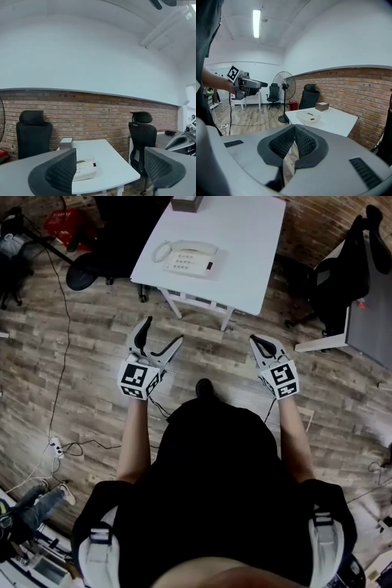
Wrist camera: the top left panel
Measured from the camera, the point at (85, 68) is 1.144 meters away.
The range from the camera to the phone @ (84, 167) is 0.348 meters.
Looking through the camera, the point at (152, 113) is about 1.451 meters away.
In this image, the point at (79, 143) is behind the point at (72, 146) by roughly 0.205 meters.
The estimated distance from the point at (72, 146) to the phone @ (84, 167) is 0.402 meters.
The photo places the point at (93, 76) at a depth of 1.146 meters.
